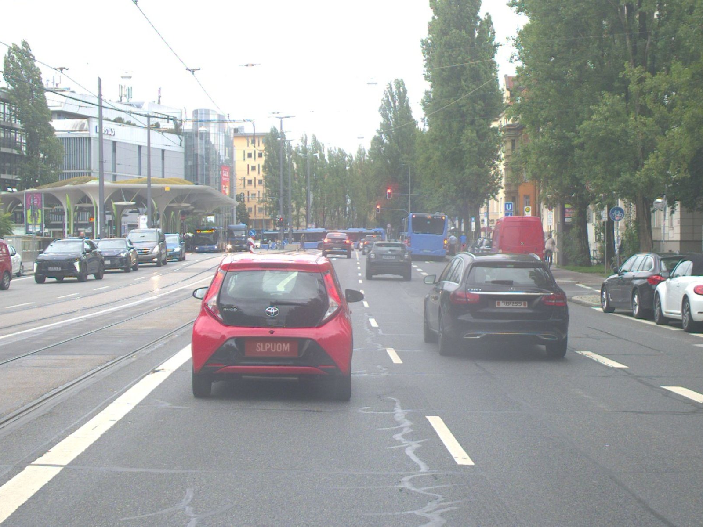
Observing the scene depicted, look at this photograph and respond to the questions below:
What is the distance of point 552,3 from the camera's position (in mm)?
61906

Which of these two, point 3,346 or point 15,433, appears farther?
point 3,346

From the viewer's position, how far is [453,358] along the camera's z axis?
21.1 meters

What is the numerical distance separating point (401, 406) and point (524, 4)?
57.0 metres

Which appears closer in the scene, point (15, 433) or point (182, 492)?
point (182, 492)

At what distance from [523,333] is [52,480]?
10947 mm

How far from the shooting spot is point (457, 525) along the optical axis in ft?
27.4

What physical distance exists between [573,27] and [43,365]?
4856cm

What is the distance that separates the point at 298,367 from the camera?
563 inches

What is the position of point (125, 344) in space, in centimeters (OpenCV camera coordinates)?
(-342, 122, 2274)

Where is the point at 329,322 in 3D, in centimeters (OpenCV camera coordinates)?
(-21, 56, 1440)

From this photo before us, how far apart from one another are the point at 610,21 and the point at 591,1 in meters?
3.57

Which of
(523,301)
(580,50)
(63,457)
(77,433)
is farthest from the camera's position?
(580,50)

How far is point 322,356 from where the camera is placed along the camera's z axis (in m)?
14.3

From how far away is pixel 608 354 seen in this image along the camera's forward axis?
877 inches

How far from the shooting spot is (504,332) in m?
19.9

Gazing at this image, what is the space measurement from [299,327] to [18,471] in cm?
476

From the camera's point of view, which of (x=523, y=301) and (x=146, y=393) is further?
(x=523, y=301)

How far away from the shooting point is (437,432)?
12.7 meters

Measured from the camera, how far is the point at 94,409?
546 inches

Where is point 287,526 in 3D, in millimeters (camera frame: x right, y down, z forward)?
(-347, 1414, 8134)

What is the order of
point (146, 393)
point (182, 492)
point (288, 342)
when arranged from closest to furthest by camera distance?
point (182, 492) < point (288, 342) < point (146, 393)

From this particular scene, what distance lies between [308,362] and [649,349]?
10.4 m
